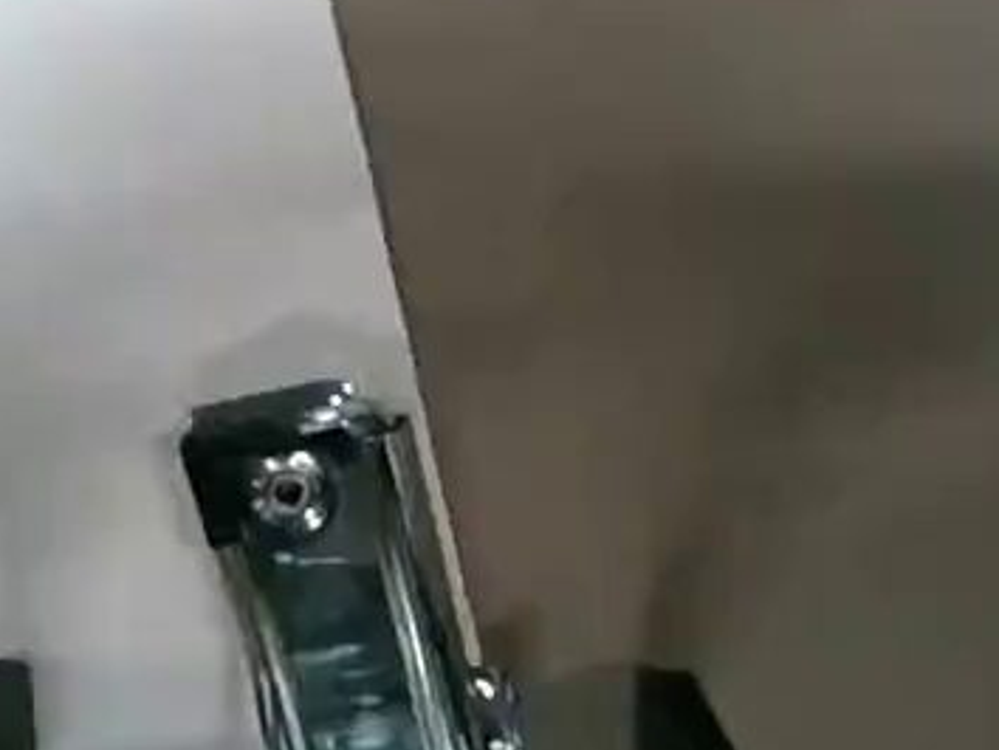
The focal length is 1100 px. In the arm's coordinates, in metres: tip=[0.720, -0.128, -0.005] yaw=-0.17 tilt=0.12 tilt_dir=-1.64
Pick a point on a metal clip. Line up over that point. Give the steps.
Metal clip: at (342, 692)
Going straight down, the gripper lands at: (342, 691)
Offset right in the image ≈ 0.001 m
Offset up in the image ≈ 0.010 m
Image right, in the arm's axes = (cos(yaw), sin(yaw)) = (cos(-0.17), sin(-0.17)) = (0.986, -0.169)
Image up, in the arm's axes = (-sin(yaw), cos(yaw)) = (0.169, 0.986)
Move = offset right · image right + offset up · image up = 0.001 · (0.986, -0.169) + 0.010 · (0.169, 0.986) = (0.003, 0.010) m
New position = tip + move = (0.720, -0.128) + (0.003, 0.010) = (0.723, -0.118) m
Length of the move = √(0.003² + 0.010²) = 0.010 m
Lined up already (within 0.02 m)? 0.010 < 0.02, so yes
